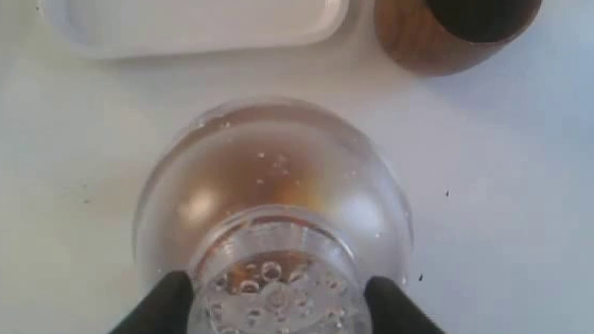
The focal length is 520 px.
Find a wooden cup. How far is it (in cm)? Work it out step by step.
Pixel: (447, 11)
Opposite edges: (374, 16), (534, 16)
Apparent span = 534 - 374 = 160 px
Real span: about 8.3 cm
Depth = focal length * real span / apparent span = 520 * 8.3 / 160 = 27.0 cm
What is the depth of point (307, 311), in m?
0.108
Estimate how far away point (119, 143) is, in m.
0.311
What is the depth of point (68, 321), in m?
0.310
